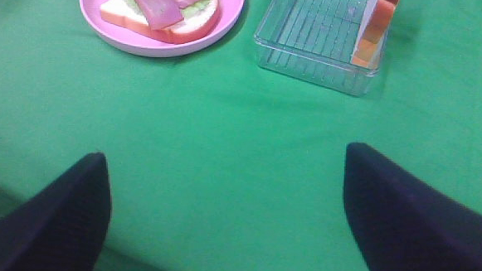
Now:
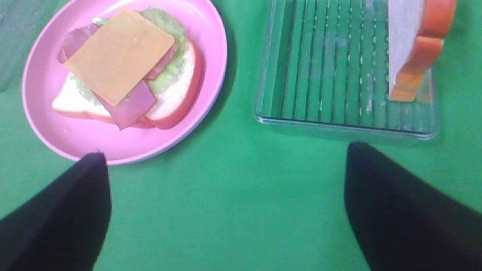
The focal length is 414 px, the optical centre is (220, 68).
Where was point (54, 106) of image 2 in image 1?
[101, 7]
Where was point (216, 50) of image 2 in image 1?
[233, 6]
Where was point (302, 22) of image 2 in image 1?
[300, 9]
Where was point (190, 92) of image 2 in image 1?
[207, 25]
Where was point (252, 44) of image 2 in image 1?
[260, 12]
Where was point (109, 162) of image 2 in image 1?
[136, 46]
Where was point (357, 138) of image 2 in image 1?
[320, 80]
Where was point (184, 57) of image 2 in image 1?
[209, 2]
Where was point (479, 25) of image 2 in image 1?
[423, 40]
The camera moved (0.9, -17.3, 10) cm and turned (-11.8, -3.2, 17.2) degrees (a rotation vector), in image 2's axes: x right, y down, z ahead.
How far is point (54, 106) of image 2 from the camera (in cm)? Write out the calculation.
In image 1: (101, 7)
Lens distortion: small
With the camera's turn undone = (101, 7) rotated by (11.8, 3.2, -17.2) degrees = (95, -45)
Disparity in y = -45 - 106 = -151 px
Pixels from centre = -45 - 68 = -113 px
Depth = (focal length × move down - pixels from centre × move ahead) / disparity = (414 × (-17.3) - (-113) × 10) / (-151) = (-7162.2 - (-1130)) / (-151) = -6032.2 / (-151) = 39.9 cm
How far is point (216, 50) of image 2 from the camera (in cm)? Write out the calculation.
In image 1: (233, 6)
Lens distortion: small
With the camera's turn undone = (233, 6) rotated by (11.8, 3.2, -17.2) degrees = (224, -89)
Disparity in y = -89 - 50 = -139 px
Pixels from centre = -89 - 68 = -157 px
Depth = (focal length × move down - pixels from centre × move ahead) / disparity = (414 × (-17.3) - (-157) × 10) / (-139) = (-7162.2 - (-1570)) / (-139) = -5592.2 / (-139) = 40.2 cm
